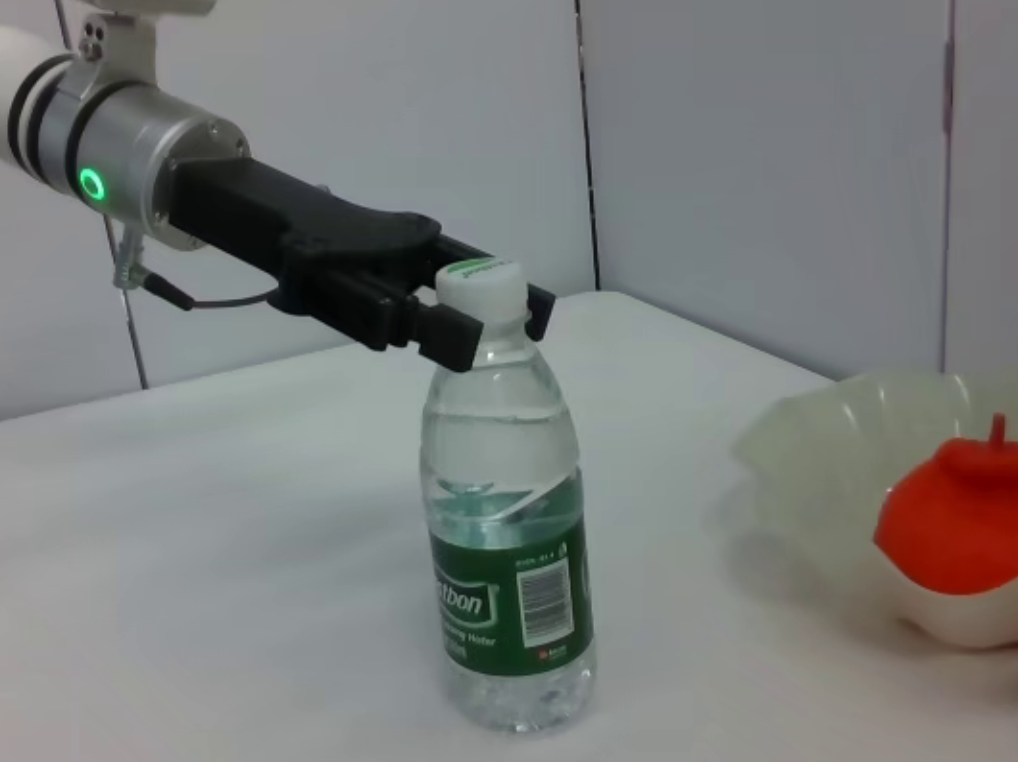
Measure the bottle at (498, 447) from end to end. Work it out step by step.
True span ≈ 18.4 cm
Edge pixels: (483, 259), (522, 731)
Apparent span = √((522 − 483)² + (731 − 259)²) = 474 px
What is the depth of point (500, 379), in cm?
40.5
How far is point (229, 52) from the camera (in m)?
0.856
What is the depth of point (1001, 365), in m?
0.641
